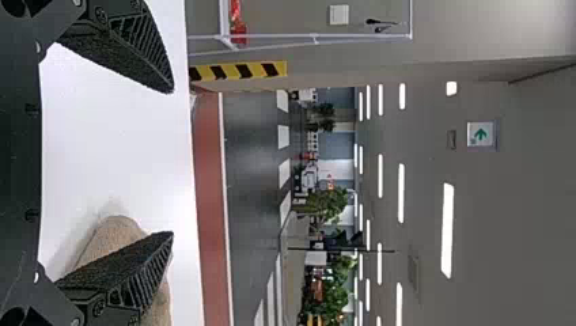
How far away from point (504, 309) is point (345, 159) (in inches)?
338.40

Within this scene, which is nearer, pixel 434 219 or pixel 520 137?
pixel 520 137

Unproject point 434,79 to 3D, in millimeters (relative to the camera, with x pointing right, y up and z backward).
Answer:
(1229, 693, -2463)

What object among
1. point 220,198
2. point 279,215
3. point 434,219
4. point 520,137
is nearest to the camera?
point 520,137

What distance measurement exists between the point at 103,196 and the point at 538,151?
9.425ft

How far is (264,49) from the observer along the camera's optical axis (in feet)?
6.585

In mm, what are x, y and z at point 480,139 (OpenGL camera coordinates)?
(1815, 213, -2758)

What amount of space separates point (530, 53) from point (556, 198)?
1.063 metres

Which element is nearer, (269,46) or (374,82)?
(269,46)

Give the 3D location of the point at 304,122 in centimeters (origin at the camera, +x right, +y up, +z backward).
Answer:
(64.1, 147.9, -1123.7)

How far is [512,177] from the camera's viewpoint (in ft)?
8.383

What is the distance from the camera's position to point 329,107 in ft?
36.060

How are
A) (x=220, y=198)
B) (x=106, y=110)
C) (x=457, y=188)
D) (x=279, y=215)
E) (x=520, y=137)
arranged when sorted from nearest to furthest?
(x=106, y=110) < (x=520, y=137) < (x=220, y=198) < (x=457, y=188) < (x=279, y=215)

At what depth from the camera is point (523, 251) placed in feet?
7.982

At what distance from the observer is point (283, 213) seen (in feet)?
23.715

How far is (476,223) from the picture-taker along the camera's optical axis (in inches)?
125.33

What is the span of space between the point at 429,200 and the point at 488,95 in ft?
7.008

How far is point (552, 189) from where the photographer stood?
6.955ft

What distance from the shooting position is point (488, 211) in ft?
9.657

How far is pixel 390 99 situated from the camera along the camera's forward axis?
724.4 centimetres

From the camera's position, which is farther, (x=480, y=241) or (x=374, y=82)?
(x=480, y=241)

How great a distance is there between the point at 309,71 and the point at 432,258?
3859mm

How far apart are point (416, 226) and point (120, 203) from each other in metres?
5.649
